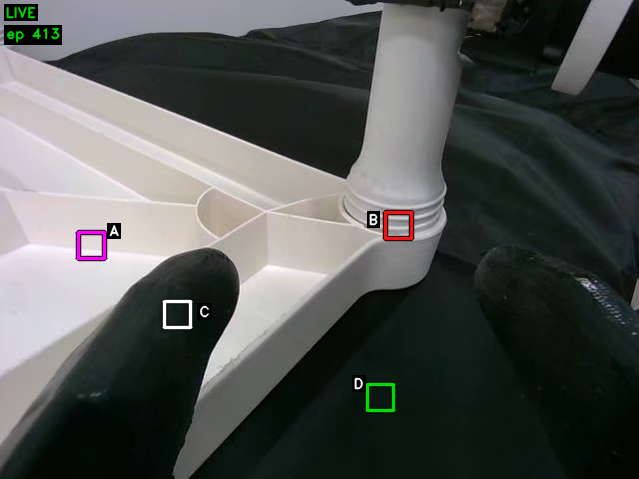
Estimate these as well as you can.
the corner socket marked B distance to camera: 20.0 cm
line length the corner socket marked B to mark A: 16.2 cm
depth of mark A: 21.4 cm
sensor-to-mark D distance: 15.3 cm
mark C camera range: 7.1 cm
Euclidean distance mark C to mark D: 10.6 cm
